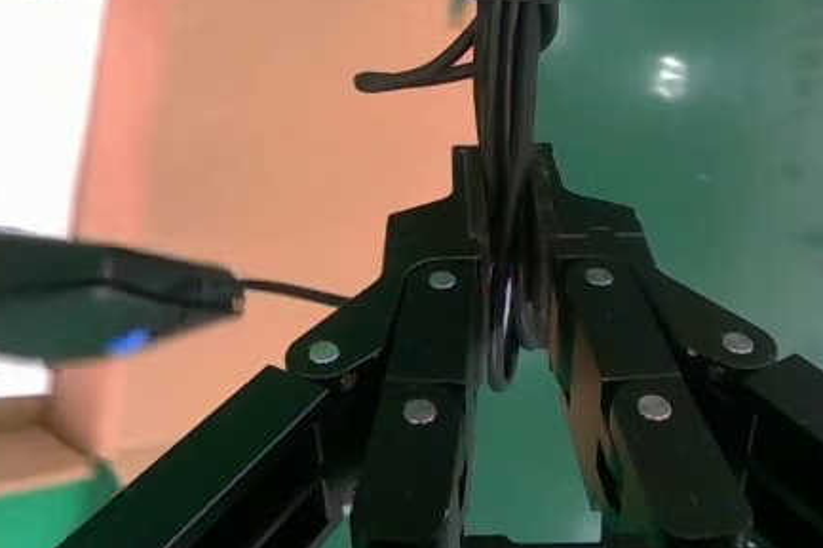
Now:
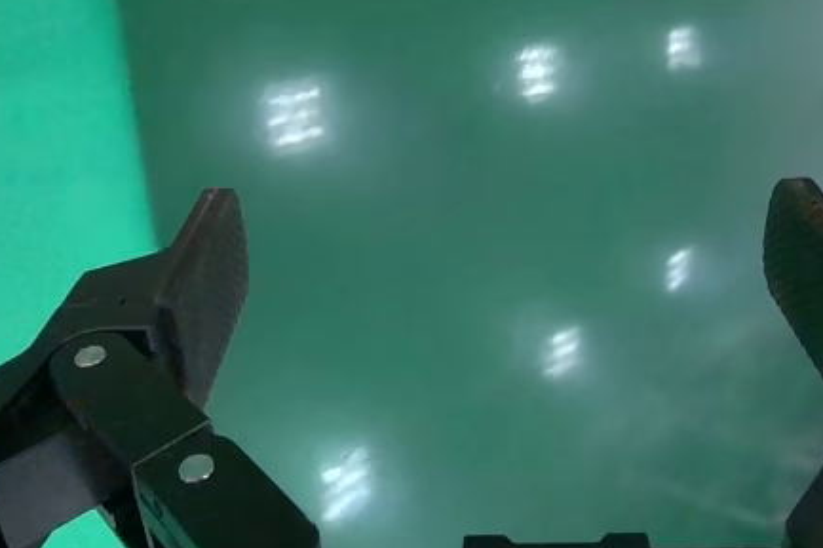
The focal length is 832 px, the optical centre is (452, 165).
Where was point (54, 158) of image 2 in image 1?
out of view
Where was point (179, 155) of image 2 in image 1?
out of view
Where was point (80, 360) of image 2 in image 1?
on the gripper
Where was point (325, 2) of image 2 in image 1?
hidden
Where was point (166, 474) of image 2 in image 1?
on the gripper
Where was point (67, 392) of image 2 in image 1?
on the gripper
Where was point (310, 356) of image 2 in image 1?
out of view
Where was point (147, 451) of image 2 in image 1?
on the gripper
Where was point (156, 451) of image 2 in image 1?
on the gripper
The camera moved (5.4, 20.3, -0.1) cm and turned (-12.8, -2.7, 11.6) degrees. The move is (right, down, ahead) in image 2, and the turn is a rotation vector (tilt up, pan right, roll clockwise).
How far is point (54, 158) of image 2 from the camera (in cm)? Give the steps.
Match in image 1: out of view, so can't triangulate
Depth ~ 41.5 cm
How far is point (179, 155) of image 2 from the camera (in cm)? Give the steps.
Match in image 1: out of view, so can't triangulate
Depth ~ 46.4 cm
